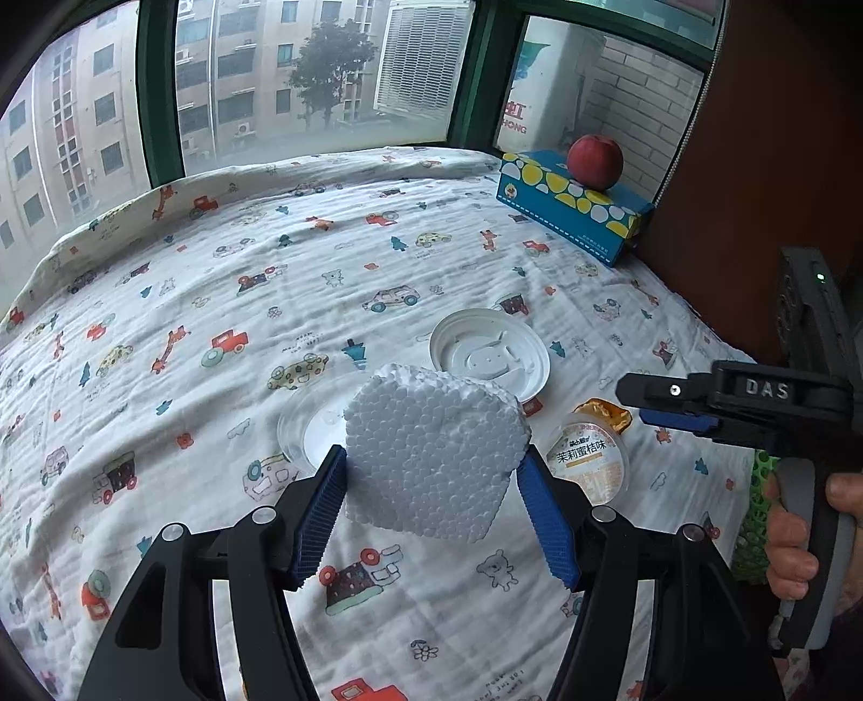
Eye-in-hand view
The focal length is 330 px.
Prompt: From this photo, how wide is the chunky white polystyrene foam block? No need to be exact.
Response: Approximately 6 cm

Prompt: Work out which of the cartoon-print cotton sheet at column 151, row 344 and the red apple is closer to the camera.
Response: The cartoon-print cotton sheet

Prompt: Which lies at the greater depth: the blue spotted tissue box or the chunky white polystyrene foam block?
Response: The blue spotted tissue box

